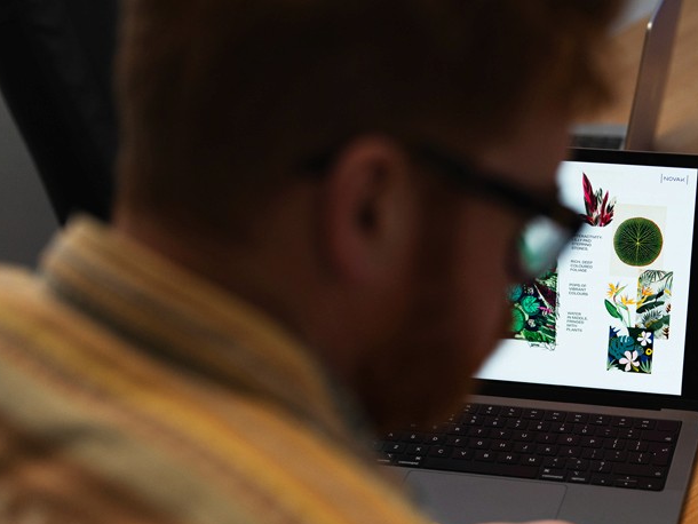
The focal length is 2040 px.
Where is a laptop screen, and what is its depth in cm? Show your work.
Location: (623, 284)
Opposite edges: (564, 398), (685, 157)
Size in pixels = sqrt((685 - 564)**2 + (398 - 157)**2) = 270 px
Real size ~ 21.9 cm
Depth = focal length * real size / size in pixels = 2040 * 21.9 / 270 = 165.5 cm
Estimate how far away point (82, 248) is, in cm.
106.5
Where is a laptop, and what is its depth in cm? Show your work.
Location: (593, 366)
Opposite edges: (520, 521), (691, 158)
Size in pixels = sqrt((691 - 520)**2 + (521 - 158)**2) = 401 px
Real size ~ 32.5 cm
Depth = focal length * real size / size in pixels = 2040 * 32.5 / 401 = 165.3 cm
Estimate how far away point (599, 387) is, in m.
1.667
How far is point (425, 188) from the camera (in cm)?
107.4
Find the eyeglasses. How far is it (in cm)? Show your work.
Location: (522, 200)
Opposite edges: (414, 144), (562, 249)
Size in pixels = sqrt((562 - 414)**2 + (249 - 144)**2) = 181 px
Real size ~ 10.2 cm
Depth = focal length * real size / size in pixels = 2040 * 10.2 / 181 = 115.0 cm
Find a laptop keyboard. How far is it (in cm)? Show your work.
Location: (541, 445)
Opposite edges: (380, 441), (673, 450)
Size in pixels = sqrt((673 - 380)**2 + (450 - 441)**2) = 293 px
Real size ~ 23.4 cm
Depth = focal length * real size / size in pixels = 2040 * 23.4 / 293 = 162.9 cm
